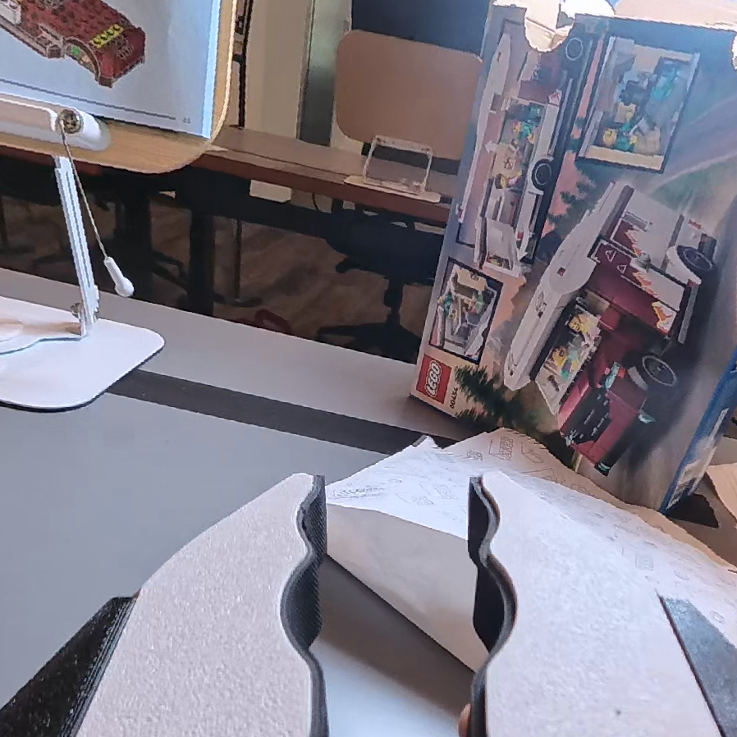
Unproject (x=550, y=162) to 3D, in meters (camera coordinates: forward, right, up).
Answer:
(0.449, 0.115, 0.118)

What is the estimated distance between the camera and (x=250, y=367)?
21.78 inches

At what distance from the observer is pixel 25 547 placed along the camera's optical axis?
0.986 feet

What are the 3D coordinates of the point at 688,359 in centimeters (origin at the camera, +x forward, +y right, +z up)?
(39.4, 19.1, 0.0)

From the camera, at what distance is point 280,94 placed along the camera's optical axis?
5268 millimetres

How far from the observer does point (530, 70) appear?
1.491 ft

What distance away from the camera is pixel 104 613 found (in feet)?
0.29

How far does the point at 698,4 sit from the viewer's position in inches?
20.67

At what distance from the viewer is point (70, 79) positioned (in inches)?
16.19

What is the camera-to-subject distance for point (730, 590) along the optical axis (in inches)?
11.92

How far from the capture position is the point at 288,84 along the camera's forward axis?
5339 millimetres
